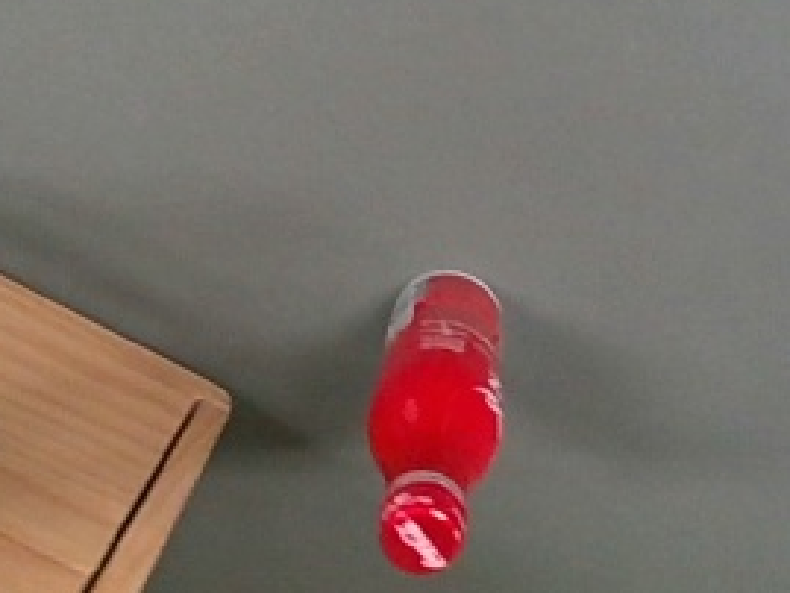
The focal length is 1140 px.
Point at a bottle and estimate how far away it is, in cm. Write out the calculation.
Position in the image: (439, 383)
Endpoints: (368, 422), (500, 422)
Size in pixels = 500 - 368 = 132 px
Actual size: about 5.0 cm
Distance from the camera = focal length * actual size / size in pixels = 1140 * 5.0 / 132 = 43.2 cm
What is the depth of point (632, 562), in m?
0.576
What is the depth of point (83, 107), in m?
0.508
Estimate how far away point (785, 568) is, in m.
0.575
